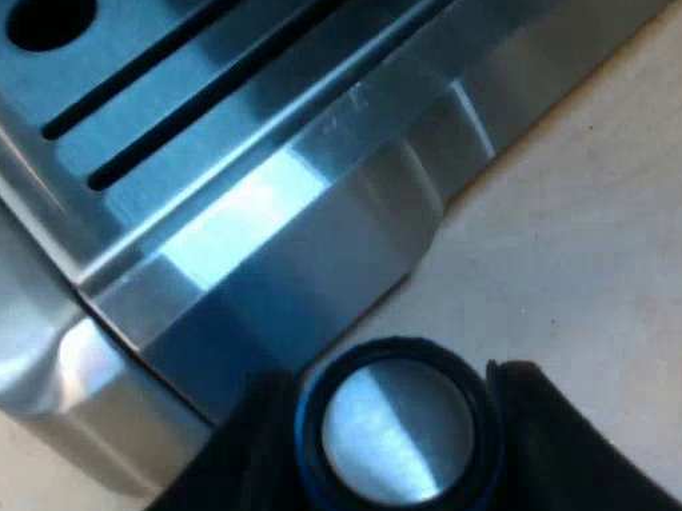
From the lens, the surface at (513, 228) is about nineteen centimetres away.
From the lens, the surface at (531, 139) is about twenty centimetres away.
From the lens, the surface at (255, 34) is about sixteen centimetres away.
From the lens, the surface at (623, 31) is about eighteen centimetres away.
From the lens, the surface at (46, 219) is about fourteen centimetres away.
